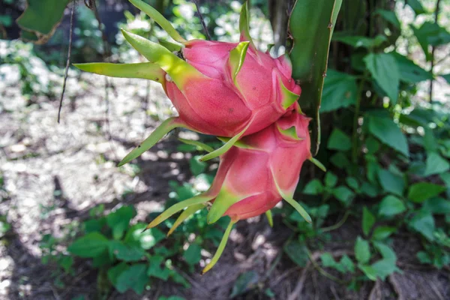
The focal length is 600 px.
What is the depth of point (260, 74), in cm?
46.8
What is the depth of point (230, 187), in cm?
48.5
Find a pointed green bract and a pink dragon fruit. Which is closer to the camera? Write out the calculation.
Pointed green bract: pixel (125, 70), depth ≈ 44.1 cm
Pink dragon fruit: pixel (253, 176), depth ≈ 48.7 cm
Compare the depths: 44.1 < 48.7
Closer to the camera: pointed green bract
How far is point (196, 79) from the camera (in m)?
0.441
